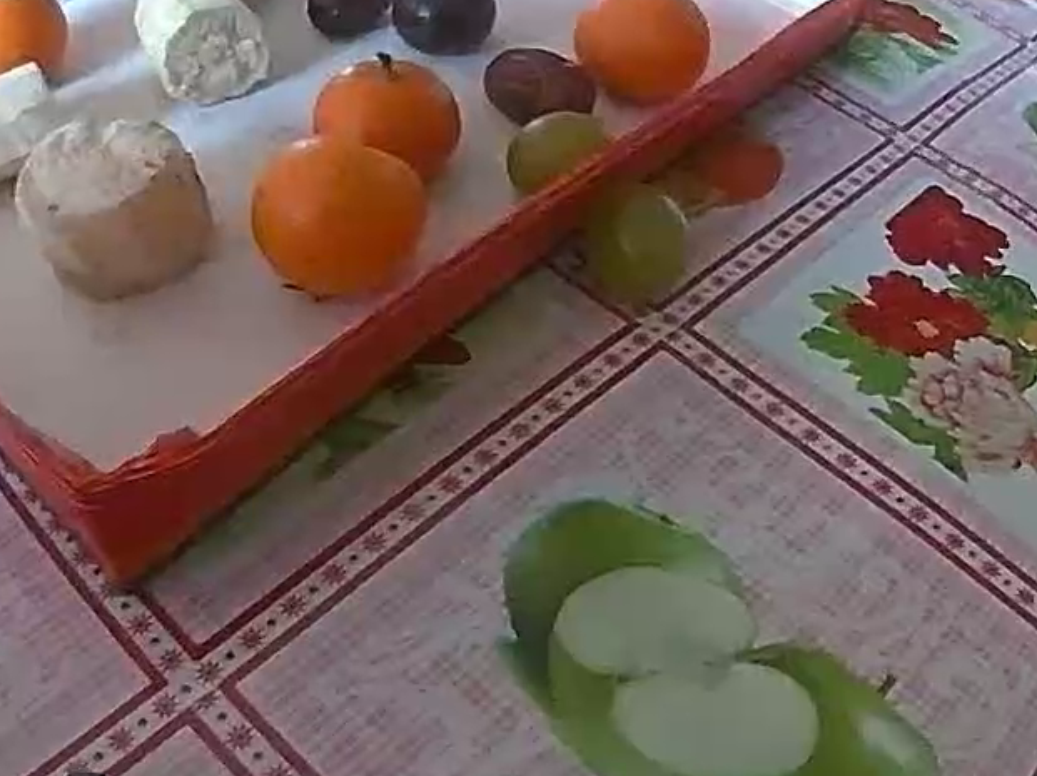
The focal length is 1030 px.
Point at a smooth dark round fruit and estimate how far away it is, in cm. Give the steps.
Location: (531, 79)
Endpoints: (484, 93), (588, 72)
Size in the image = √((588 − 484)² + (93 − 72)²) = 106 px
True size ≈ 2.7 cm
Depth = focal length × true size ÷ size in the image = 1030 × 2.7 ÷ 106 = 26.2 cm
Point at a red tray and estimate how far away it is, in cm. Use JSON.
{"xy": [141, 508], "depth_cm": 15.1}
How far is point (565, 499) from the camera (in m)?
0.191
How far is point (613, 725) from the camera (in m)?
0.166
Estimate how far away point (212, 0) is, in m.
0.228
